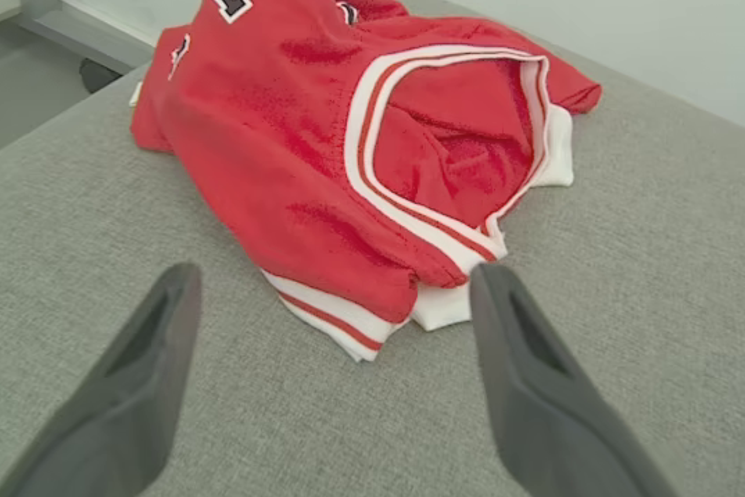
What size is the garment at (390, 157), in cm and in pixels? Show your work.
Real size: about 15.7 cm
Edge pixels: (197, 12), (506, 244)
Apparent size = sqrt((506 - 197)^2 + (244 - 12)^2) = 386 px
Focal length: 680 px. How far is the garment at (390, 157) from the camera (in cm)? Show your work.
Distance = focal length * real size / apparent size = 680 * 15.7 / 386 = 27.7 cm
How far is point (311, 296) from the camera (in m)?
0.250
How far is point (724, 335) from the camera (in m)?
0.283
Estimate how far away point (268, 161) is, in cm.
25.3
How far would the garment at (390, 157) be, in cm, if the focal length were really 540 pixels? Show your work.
Distance = focal length * real size / apparent size = 540 * 15.7 / 386 = 22.0 cm
